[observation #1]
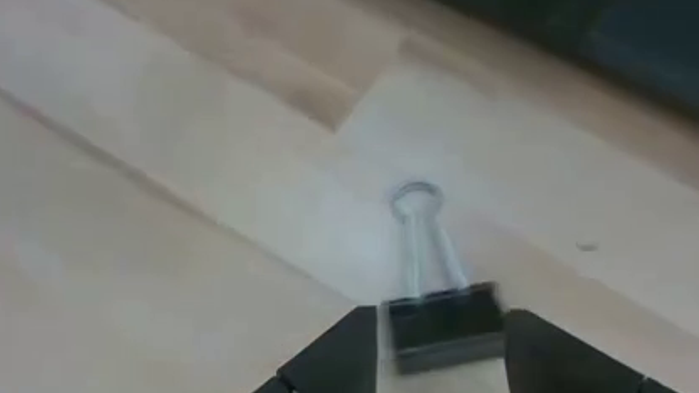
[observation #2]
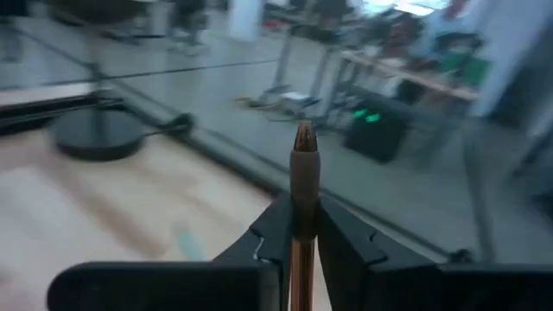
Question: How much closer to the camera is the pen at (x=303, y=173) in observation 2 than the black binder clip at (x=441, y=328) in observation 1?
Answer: 2 inches

